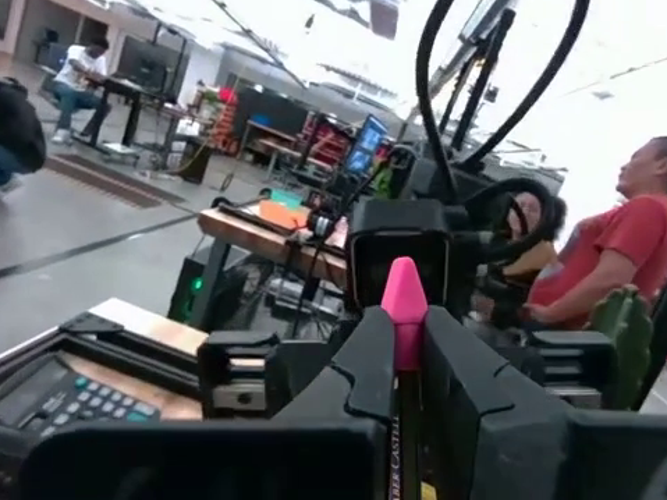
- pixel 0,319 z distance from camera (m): 2.16
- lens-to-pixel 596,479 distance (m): 0.04
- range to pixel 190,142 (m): 5.49
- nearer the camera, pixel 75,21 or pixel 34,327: pixel 34,327
